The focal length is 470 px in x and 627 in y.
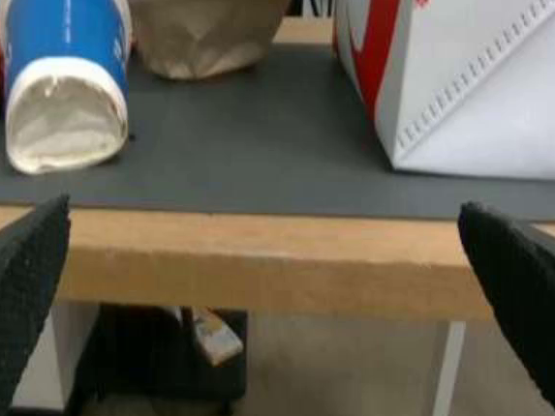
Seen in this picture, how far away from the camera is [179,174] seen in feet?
0.880

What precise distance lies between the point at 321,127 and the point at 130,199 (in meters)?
0.150

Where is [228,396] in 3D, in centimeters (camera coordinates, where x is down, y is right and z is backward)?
(35.5, -12.8, -118.2)

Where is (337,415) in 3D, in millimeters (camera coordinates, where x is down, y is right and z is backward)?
(391, 145, -1214)

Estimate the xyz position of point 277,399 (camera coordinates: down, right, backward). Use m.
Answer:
(0.373, -0.005, -1.240)

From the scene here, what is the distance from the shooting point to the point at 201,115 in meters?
0.352

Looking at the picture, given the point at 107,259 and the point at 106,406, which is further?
the point at 106,406

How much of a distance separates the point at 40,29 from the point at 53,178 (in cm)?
6.9

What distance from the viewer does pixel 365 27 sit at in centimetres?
31.5

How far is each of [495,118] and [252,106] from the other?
177mm

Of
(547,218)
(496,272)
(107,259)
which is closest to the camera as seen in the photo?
(496,272)

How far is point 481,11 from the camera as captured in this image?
0.246m

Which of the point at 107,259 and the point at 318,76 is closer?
the point at 107,259

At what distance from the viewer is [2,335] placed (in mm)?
81

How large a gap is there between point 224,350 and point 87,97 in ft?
3.429

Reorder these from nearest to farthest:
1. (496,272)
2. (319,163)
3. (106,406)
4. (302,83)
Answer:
(496,272), (319,163), (302,83), (106,406)

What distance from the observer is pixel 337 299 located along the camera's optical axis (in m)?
0.211

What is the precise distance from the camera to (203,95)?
39.5 cm

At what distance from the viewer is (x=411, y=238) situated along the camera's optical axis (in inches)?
8.74

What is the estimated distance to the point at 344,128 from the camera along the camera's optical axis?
334 mm

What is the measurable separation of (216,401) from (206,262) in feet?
3.447

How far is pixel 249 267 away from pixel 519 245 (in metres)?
0.120
